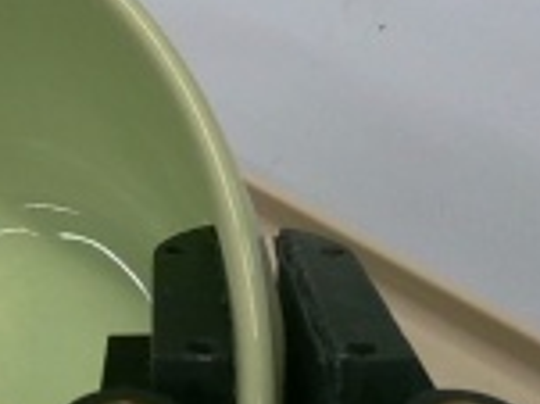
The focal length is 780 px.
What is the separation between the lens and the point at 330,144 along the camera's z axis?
9.10 inches

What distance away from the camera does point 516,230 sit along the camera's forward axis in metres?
0.212

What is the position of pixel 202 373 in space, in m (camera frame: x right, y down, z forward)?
(-0.006, 0.015, 0.068)

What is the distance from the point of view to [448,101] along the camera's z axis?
0.235 meters

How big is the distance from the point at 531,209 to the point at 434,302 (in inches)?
1.61

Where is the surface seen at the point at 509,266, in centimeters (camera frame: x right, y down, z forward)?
(6.1, 1.7, 20.7)

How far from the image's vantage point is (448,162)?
22.4 centimetres

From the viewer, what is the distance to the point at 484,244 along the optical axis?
0.210m

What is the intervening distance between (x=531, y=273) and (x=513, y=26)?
8.3 cm

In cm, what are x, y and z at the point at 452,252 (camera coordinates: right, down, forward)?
(4.7, 1.3, 21.0)

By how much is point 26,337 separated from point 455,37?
171 millimetres

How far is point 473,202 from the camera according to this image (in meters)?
0.217

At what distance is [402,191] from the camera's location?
8.70 inches

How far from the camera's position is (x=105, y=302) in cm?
12.4

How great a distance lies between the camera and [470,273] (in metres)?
0.206

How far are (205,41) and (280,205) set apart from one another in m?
0.074

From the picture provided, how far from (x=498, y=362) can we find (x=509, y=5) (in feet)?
0.385
